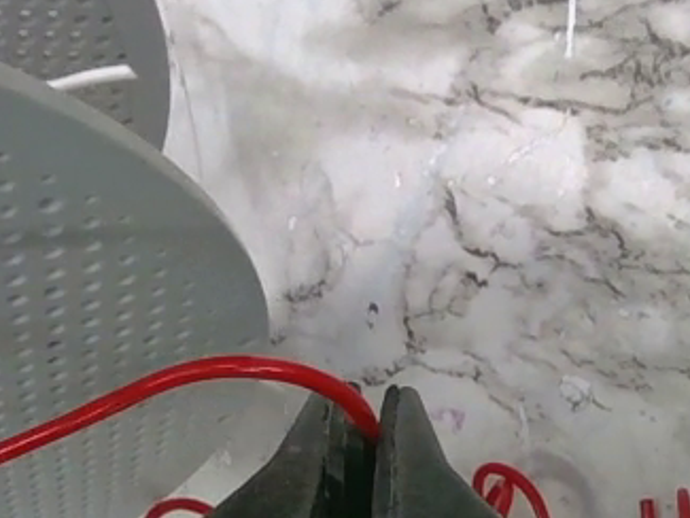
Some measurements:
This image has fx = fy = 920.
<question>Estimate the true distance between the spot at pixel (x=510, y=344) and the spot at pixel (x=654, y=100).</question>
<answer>6.7 centimetres</answer>
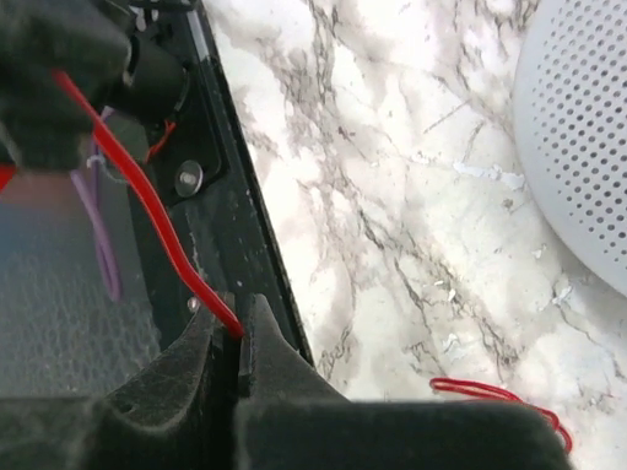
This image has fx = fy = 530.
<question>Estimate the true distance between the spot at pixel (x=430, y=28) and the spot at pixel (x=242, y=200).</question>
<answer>17.2 centimetres</answer>
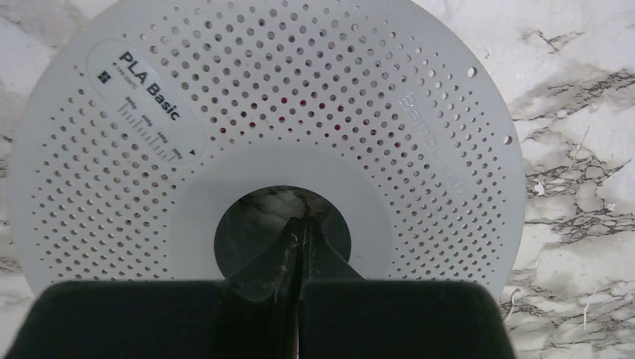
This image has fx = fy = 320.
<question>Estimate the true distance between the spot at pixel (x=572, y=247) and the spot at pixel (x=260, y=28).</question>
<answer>24.5 centimetres</answer>
